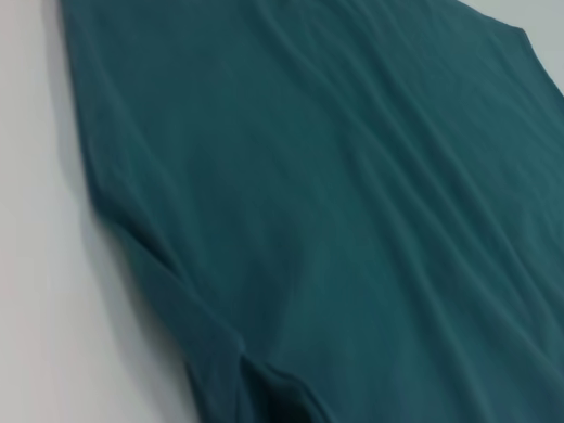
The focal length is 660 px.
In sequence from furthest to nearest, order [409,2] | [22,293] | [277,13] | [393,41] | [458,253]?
1. [409,2]
2. [393,41]
3. [277,13]
4. [458,253]
5. [22,293]

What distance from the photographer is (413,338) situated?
302 millimetres

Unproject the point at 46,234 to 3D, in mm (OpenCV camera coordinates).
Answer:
(-82, 8, 233)

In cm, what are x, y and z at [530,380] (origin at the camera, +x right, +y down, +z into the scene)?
(12.4, 8.4, 32.9)

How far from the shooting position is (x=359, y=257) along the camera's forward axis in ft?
1.047

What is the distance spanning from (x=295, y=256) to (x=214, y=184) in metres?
0.049

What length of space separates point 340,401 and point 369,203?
0.130 metres

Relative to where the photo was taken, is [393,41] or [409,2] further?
[409,2]

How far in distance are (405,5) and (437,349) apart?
363mm

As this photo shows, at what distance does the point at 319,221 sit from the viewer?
0.321 meters

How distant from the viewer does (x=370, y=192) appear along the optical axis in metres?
0.361

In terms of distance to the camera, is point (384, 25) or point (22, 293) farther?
point (384, 25)

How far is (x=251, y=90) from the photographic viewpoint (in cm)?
36.0

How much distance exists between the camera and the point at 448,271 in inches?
13.80

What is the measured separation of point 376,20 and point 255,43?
0.541 ft

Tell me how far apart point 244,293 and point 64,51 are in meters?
0.138

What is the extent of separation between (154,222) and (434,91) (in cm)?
30.3

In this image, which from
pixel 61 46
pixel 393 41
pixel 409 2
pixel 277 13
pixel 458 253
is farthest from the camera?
pixel 409 2

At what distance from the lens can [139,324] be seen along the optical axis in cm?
23.0

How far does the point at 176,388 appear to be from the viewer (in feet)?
0.729

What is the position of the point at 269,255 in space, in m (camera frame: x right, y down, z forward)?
(-0.005, 0.019, 0.285)

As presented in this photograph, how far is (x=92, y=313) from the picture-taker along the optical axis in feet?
0.732

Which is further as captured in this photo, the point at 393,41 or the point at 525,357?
the point at 393,41
